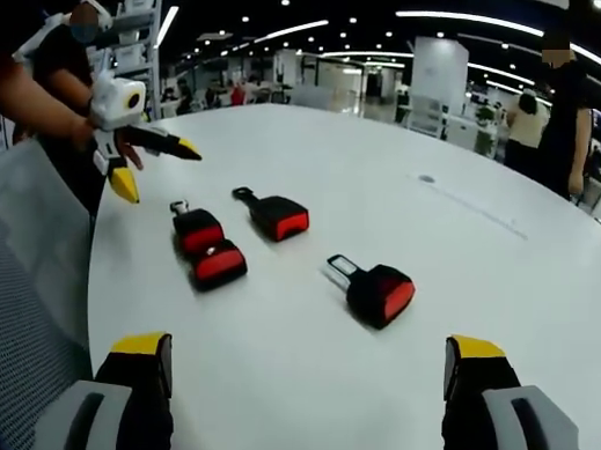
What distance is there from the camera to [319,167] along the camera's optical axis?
512 millimetres

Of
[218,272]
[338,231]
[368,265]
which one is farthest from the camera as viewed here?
[338,231]

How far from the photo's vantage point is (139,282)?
22.1cm

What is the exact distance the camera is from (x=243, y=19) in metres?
4.175

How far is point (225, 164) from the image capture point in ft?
1.698

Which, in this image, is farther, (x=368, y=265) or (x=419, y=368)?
(x=368, y=265)

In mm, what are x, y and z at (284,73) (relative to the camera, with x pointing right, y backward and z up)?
(-408, -5293, 3782)

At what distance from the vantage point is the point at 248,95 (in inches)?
190.22

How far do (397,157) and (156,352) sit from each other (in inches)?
26.29

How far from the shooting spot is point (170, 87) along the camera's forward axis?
179.66 inches

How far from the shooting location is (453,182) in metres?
0.496

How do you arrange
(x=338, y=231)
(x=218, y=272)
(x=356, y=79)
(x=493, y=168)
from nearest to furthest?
(x=218, y=272) → (x=338, y=231) → (x=493, y=168) → (x=356, y=79)

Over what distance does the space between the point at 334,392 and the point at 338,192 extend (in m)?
0.319

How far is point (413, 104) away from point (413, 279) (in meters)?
3.565

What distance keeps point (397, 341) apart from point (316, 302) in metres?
0.082

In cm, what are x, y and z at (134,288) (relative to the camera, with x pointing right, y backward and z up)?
(-17.7, -21.4, -6.9)

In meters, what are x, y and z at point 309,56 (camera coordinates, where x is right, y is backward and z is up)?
(0.229, -5.087, 4.214)

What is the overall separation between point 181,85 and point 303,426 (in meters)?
6.607

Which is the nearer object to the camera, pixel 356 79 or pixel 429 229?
pixel 429 229

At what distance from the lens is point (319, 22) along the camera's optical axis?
434.6cm

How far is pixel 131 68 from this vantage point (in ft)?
4.795

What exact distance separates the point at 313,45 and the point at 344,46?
83.0 cm
